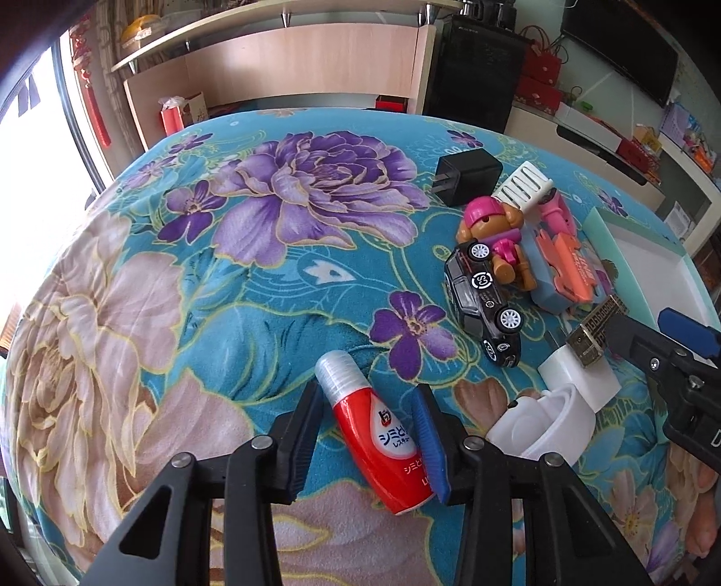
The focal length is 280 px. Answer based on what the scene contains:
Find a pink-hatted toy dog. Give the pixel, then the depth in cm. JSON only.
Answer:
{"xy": [494, 235], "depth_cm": 14.5}

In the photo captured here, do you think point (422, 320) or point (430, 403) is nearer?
point (430, 403)

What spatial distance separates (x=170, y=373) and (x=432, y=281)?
16.0cm

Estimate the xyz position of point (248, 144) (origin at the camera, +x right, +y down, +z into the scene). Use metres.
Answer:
(-0.135, -0.198, 0.251)

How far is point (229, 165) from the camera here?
22.4 cm

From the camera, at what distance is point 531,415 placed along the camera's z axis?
0.350ft

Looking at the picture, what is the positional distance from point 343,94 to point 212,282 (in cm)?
153.4

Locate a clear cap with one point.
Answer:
[342,376]

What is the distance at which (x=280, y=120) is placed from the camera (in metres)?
0.290

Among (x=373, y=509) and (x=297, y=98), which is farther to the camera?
(x=297, y=98)

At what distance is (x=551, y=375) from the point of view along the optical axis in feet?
0.410

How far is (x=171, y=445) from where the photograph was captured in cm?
10.2

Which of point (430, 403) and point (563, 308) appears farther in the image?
point (563, 308)

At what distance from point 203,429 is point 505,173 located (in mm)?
338

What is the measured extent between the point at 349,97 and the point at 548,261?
1.524 m

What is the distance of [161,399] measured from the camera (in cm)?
11.3

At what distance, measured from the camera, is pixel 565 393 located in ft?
0.317

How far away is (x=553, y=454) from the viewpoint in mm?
63

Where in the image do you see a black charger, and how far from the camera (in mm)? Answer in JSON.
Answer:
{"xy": [469, 176], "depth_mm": 181}

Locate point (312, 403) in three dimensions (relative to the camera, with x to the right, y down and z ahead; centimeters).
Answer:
(-2.0, 3.2, 10.0)

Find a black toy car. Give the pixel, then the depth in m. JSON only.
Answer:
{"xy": [485, 300], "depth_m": 0.124}
